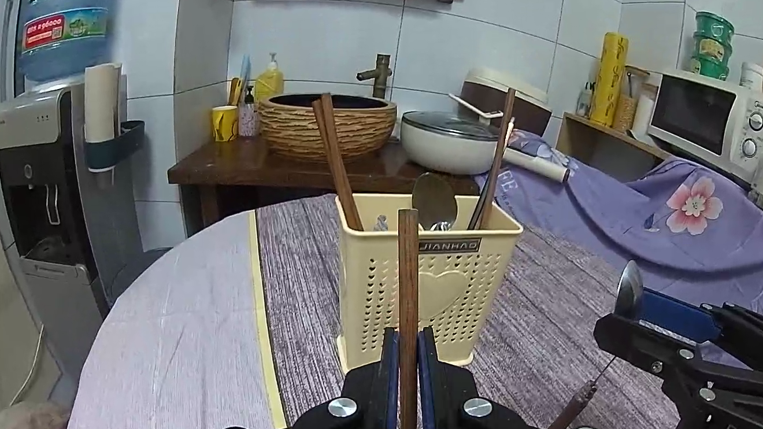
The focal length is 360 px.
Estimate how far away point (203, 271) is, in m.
0.41
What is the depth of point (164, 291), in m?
0.36
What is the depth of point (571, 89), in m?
1.23
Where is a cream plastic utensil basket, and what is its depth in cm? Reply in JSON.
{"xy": [462, 265], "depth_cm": 27.2}
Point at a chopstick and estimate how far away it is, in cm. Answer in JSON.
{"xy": [321, 106], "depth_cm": 25.3}
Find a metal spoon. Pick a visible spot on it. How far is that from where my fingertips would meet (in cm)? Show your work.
Where the fingertips would meet: pixel (405, 338), depth ≈ 13.1 cm
Metal spoon: pixel (433, 195), depth ≈ 29.5 cm
Forward = object depth - fingertip depth = 29.5 - 13.1 = 16.4 cm
Right of the fingertips ≈ 2.3 cm
Down from the fingertips ≈ -7.7 cm
Total distance = sqrt(forward^2 + right^2 + down^2) = sqrt(16.4^2 + 2.3^2 + (-7.7)^2) = 18.3 cm
